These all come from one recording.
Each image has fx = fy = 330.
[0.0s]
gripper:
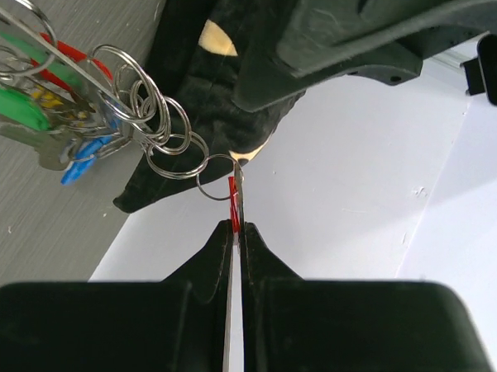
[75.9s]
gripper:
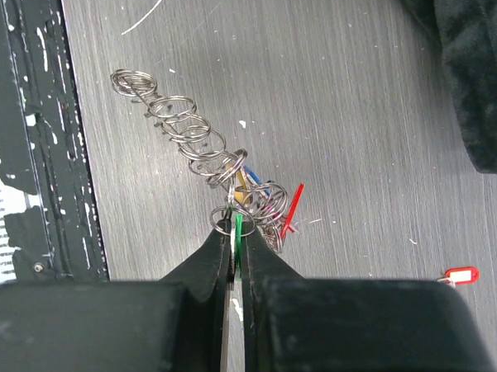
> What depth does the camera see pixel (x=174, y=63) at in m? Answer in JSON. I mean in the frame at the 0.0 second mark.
{"answer_m": 0.453}
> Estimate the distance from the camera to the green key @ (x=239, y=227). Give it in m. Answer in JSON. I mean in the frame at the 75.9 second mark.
{"answer_m": 0.125}
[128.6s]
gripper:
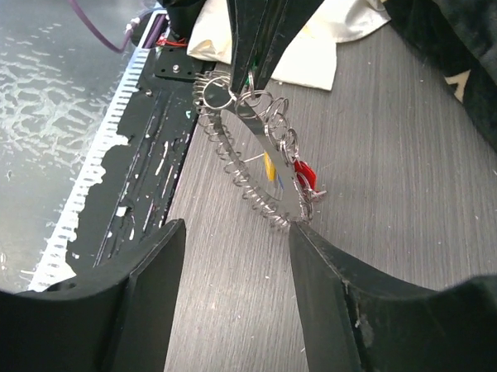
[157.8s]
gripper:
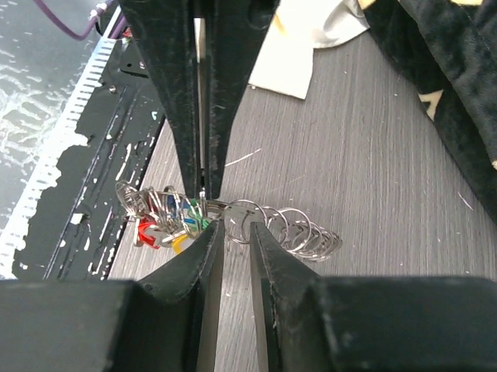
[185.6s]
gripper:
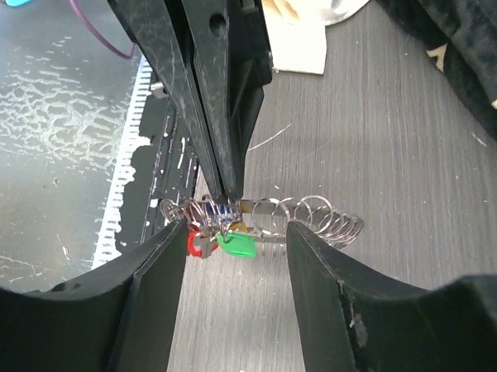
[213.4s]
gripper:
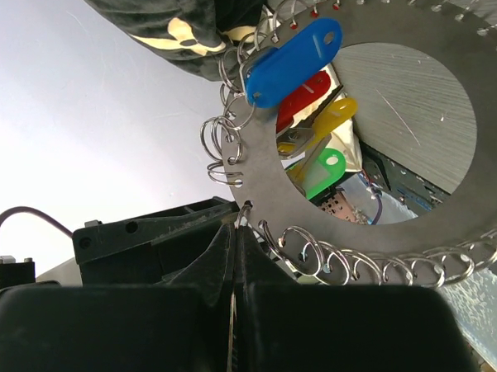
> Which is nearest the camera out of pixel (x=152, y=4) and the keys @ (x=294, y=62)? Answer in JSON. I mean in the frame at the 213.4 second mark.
{"answer": "keys @ (x=294, y=62)"}
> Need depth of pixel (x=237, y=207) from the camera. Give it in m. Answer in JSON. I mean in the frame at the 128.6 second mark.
{"answer_m": 0.383}
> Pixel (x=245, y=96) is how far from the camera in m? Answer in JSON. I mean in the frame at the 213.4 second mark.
{"answer_m": 0.144}
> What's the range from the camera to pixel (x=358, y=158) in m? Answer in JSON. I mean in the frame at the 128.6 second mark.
{"answer_m": 0.401}
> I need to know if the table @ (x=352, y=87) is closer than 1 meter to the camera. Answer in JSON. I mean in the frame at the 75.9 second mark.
{"answer": true}
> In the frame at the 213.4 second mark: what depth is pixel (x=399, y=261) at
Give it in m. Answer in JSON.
{"answer_m": 0.126}
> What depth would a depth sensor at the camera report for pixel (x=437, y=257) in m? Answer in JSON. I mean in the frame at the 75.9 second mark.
{"answer_m": 0.440}
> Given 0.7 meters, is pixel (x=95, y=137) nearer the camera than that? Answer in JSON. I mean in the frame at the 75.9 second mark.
{"answer": true}
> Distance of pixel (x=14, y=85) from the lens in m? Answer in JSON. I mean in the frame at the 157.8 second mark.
{"answer_m": 0.424}
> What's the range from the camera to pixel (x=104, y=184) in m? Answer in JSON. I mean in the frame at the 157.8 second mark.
{"answer_m": 0.377}
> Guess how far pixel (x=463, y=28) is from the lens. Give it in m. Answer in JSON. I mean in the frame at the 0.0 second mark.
{"answer_m": 0.163}
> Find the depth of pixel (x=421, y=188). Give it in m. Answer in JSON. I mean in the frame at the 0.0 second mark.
{"answer_m": 0.741}
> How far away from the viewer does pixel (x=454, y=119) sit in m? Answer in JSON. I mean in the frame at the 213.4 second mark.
{"answer_m": 0.274}
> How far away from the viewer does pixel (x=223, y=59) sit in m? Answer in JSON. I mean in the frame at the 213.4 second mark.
{"answer_m": 0.540}
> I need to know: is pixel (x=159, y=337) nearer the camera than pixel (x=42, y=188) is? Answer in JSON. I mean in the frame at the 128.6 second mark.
{"answer": true}
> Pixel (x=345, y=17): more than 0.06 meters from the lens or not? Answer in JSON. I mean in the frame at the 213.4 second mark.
{"answer": true}
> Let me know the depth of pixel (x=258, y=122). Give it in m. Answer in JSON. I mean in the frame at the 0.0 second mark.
{"answer_m": 0.486}
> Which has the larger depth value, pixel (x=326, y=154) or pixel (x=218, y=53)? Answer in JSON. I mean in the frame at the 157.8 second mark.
{"answer": "pixel (x=326, y=154)"}
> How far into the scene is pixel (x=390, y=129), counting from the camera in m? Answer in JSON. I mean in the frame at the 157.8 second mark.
{"answer_m": 0.417}
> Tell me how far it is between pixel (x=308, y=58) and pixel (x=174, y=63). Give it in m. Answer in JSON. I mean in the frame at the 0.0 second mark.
{"answer_m": 0.390}
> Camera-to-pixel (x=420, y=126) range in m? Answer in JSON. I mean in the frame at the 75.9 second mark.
{"answer_m": 0.429}
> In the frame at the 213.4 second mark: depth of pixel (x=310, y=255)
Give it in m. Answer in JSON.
{"answer_m": 0.141}
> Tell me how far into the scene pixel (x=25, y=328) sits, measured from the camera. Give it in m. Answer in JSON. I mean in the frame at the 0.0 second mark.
{"answer_m": 0.031}
